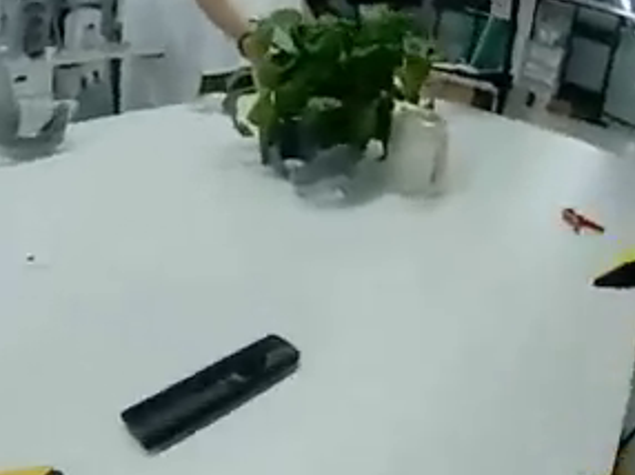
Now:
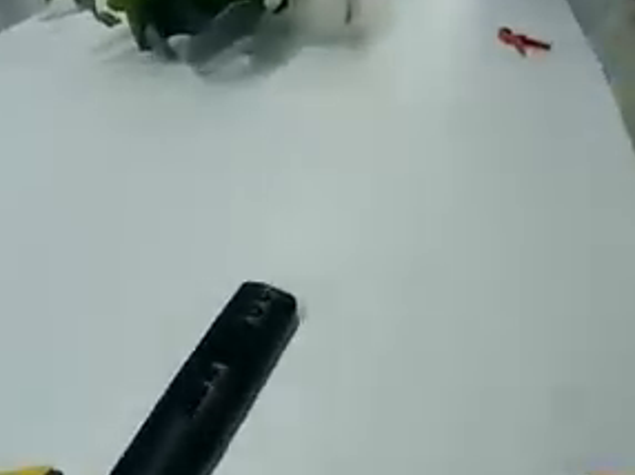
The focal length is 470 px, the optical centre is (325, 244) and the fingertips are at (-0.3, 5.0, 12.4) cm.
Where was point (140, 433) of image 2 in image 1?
[161, 393]
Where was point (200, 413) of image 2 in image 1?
[208, 396]
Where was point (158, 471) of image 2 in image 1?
[165, 418]
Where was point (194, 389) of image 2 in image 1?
[207, 380]
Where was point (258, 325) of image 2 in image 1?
[270, 361]
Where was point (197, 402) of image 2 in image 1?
[207, 387]
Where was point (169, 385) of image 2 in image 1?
[193, 374]
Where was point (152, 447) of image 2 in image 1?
[165, 402]
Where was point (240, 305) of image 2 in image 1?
[262, 346]
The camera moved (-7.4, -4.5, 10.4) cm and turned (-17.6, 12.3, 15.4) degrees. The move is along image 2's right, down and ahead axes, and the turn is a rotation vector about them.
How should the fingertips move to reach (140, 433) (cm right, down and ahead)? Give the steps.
Same point in image 1: (161, 393)
Lens distortion: large, but it mostly cancels out here
Corrected for the turn = (161, 393) rotated by (17.6, -12.3, -15.4) degrees = (82, 304)
Disparity in y = 304 - 433 = -129 px
Pixels from centre = 304 - 244 = 60 px
Depth = (focal length * move down - pixels from centre * move ahead) / disparity = (470 * (-4.5) - 60 * 10.4) / (-129) = (-2115 - 624) / (-129) = -2739 / (-129) = 21.2 cm
Right of the camera ~ -9.4 cm
Down from the camera ~ 9.6 cm
Offset = (right, down, depth) - fingertips = (-9.4, 9.6, 21.2) - (-0.3, 5.0, 12.4) = (-9.1, 4.6, 8.8) cm
Would the fingertips close on that exact spot? no
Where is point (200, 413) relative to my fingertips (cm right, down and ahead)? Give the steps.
Same point in image 1: (208, 396)
Lens distortion: large, but it mostly cancels out here
Corrected for the turn = (208, 396) rotated by (17.6, -12.3, -15.4) degrees = (132, 292)
Disparity in y = 292 - 413 = -121 px
Pixels from centre = 292 - 244 = 48 px
Depth = (focal length * move down - pixels from centre * move ahead) / disparity = (470 * (-4.5) - 48 * 10.4) / (-121) = (-2115 - 499.2) / (-121) = -2614.2 / (-121) = 21.6 cm
Right of the camera ~ -6.2 cm
Down from the camera ~ 8.4 cm
Offset = (right, down, depth) - fingertips = (-6.2, 8.4, 21.6) - (-0.3, 5.0, 12.4) = (-5.9, 3.4, 9.2) cm
Would the fingertips close on that exact spot? no
